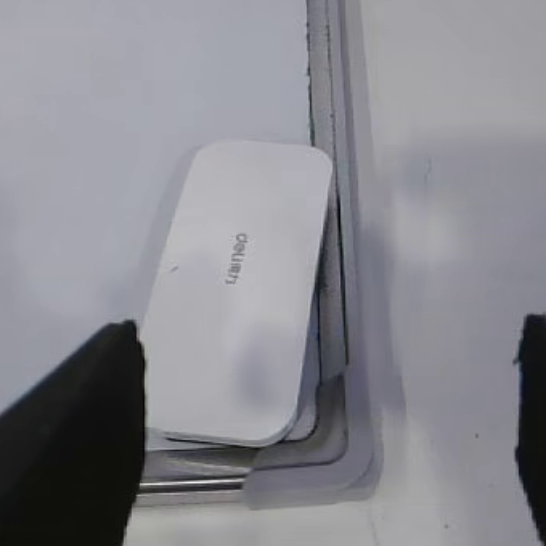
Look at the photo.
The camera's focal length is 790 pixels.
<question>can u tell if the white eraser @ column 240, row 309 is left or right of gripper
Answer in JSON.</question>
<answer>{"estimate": "left"}</answer>
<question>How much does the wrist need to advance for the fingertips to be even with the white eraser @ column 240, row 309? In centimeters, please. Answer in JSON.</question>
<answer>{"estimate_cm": 14.8}</answer>
